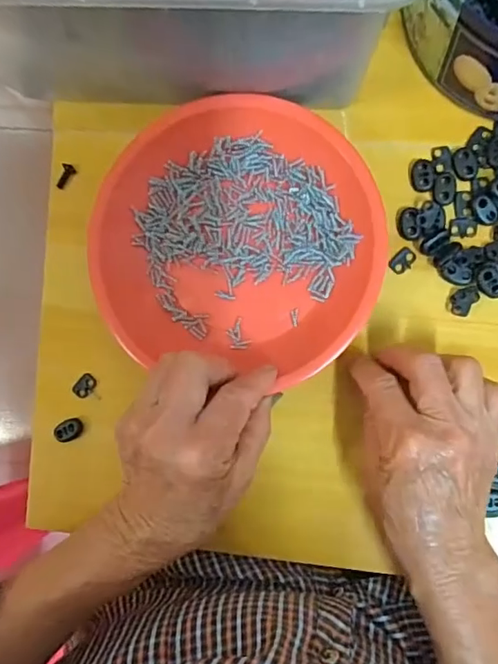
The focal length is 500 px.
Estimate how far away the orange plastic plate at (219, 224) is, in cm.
34.1
